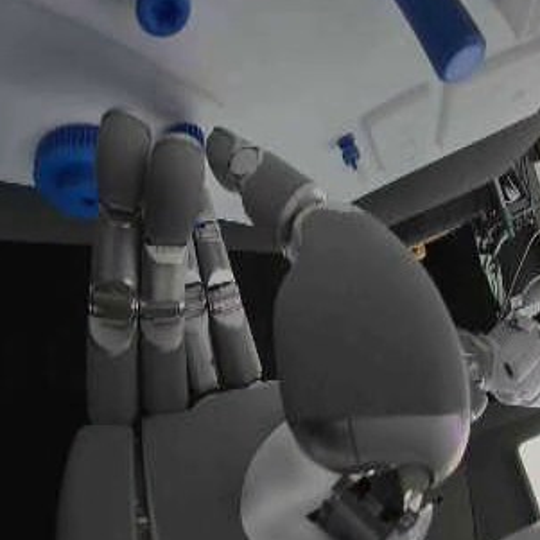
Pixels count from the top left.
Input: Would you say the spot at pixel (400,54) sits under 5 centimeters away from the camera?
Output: nope
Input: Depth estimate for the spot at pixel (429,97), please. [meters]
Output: approximately 0.126 meters
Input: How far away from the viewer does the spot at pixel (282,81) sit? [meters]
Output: approximately 0.099 meters
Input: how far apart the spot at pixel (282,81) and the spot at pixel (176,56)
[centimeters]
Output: approximately 5.1 centimeters
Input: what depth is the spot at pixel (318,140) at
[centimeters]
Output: approximately 16.1 centimeters
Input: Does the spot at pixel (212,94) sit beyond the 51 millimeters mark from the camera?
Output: yep
